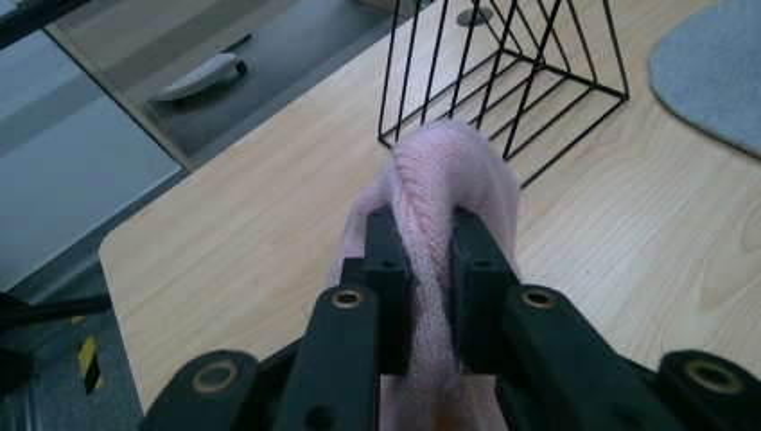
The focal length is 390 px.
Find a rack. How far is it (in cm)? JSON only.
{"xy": [516, 72], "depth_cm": 43.0}
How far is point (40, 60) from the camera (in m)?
1.016
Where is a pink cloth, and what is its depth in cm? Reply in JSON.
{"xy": [446, 173], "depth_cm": 10.6}
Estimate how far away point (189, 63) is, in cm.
126.5
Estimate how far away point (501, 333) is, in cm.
7.8
